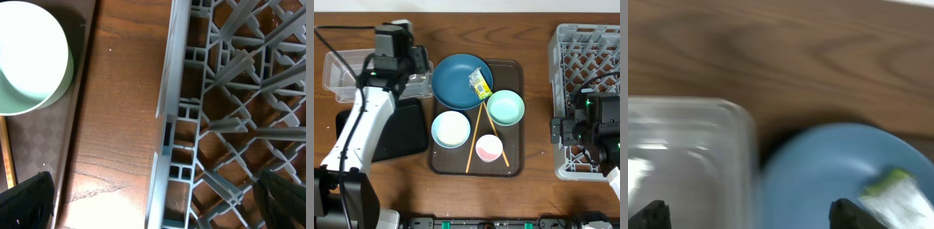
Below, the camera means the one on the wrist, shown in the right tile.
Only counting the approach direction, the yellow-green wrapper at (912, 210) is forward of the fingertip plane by twelve centimetres.
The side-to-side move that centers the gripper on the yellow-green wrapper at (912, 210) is fourteen centimetres to the right.
